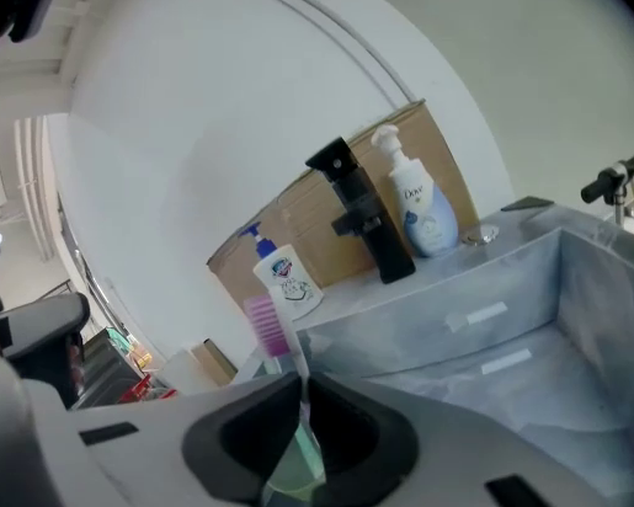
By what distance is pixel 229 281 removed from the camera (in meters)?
0.486

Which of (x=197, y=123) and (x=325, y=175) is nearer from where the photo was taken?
(x=325, y=175)

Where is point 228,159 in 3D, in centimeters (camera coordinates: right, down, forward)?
(-19.6, -21.9, 37.9)

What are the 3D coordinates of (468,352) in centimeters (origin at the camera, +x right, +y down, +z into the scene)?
(21.2, 12.8, 19.4)

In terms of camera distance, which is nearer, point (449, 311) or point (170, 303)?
point (449, 311)

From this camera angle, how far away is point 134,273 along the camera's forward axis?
71.8 cm

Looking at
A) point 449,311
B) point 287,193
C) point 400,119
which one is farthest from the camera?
point 287,193

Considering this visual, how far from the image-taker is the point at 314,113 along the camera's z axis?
12.03 inches

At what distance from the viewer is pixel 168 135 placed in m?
0.397

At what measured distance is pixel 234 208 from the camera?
41.4cm

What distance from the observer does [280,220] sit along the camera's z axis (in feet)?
1.210

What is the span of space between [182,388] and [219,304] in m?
0.561

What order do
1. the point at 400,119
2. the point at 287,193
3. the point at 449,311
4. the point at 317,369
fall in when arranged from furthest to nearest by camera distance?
the point at 287,193, the point at 317,369, the point at 400,119, the point at 449,311

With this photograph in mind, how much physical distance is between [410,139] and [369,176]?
84 millimetres

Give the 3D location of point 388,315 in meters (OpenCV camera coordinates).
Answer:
(0.089, 0.074, 0.212)

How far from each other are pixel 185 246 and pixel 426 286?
629mm

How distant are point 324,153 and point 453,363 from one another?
1.008 ft

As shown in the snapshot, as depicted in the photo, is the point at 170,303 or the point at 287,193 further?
the point at 170,303

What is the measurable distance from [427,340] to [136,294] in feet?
4.512

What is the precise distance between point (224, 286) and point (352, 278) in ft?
1.252

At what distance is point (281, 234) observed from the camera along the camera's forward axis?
14.85 inches

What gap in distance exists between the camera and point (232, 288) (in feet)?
1.620

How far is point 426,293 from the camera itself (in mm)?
189
